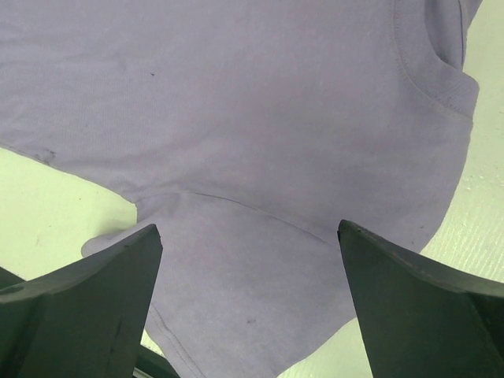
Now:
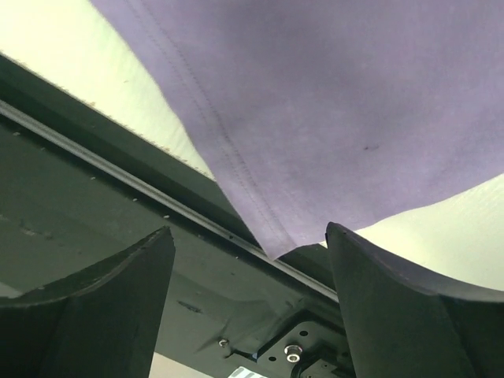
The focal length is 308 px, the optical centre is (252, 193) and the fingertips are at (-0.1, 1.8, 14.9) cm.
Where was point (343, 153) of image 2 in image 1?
[236, 328]
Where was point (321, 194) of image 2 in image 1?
[232, 359]
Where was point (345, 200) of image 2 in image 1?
[249, 361]
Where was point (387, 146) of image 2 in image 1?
[260, 318]
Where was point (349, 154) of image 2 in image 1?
[239, 328]
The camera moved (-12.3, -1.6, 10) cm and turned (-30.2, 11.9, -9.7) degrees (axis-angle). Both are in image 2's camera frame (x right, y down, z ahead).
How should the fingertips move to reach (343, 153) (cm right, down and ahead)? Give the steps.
In image 1: (236, 328)
Lens distortion: small
With the camera's turn undone = (236, 328) rotated by (30.2, -11.9, 9.7) degrees = (165, 150)
Parallax in x = 165 - 343 = -178 px
Pixels from centre = 165 - 252 = -87 px
Depth = (focal length * move right - pixels from centre * move ahead) / parallax = (308 * (-12.3) - (-87) * 10) / (-178) = (-3788.4 - (-870)) / (-178) = -2918.4 / (-178) = 16.4 cm
Right of the camera = (x - centre x) * depth / focal length = (343 - 252) * 16.4 / 308 = 4.8 cm
Down from the camera = (y - centre y) * depth / focal length = (153 - 193) * 16.4 / 308 = -2.1 cm
Offset = (right, down, depth) - fingertips = (4.8, -2.1, 16.4) - (-0.1, 1.8, 14.9) = (4.9, -3.9, 1.5) cm
Between the fingers? no
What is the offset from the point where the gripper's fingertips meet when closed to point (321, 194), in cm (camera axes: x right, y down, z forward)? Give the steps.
In image 1: (232, 359)
Lens distortion: small
With the camera's turn undone = (232, 359) rotated by (30.2, -11.9, 9.7) degrees = (159, 175)
Parallax in x = 159 - 321 = -162 px
Pixels from centre = 159 - 252 = -93 px
Depth = (focal length * move right - pixels from centre * move ahead) / parallax = (308 * (-12.3) - (-93) * 10) / (-162) = (-3788.4 - (-930)) / (-162) = -2858.4 / (-162) = 17.6 cm
Right of the camera = (x - centre x) * depth / focal length = (321 - 252) * 17.6 / 308 = 3.9 cm
Down from the camera = (y - centre y) * depth / focal length = (194 - 193) * 17.6 / 308 = 0.1 cm
Offset = (right, down, depth) - fingertips = (3.9, 0.1, 17.6) - (-0.1, 1.8, 14.9) = (4.0, -1.7, 2.7) cm
Between the fingers? no
